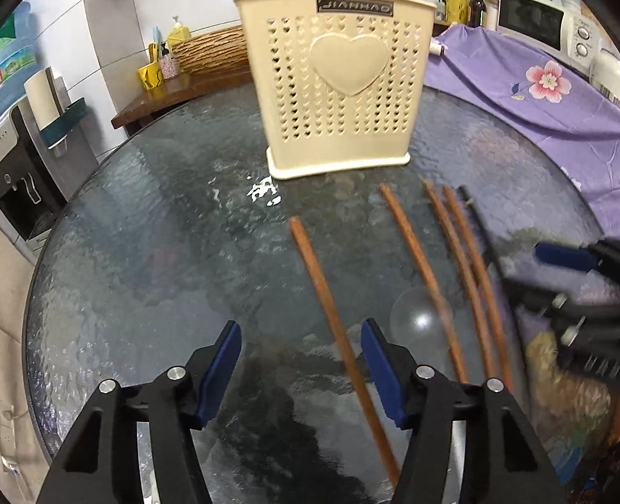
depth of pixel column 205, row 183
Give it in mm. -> ~222 millimetres
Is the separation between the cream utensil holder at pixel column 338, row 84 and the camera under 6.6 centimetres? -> No
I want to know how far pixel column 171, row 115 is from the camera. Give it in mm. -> ~380 millimetres
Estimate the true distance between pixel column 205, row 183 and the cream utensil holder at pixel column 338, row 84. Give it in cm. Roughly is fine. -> ~15 centimetres
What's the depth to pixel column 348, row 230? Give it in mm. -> ~175 millimetres
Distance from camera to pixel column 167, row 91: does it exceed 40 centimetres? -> Yes
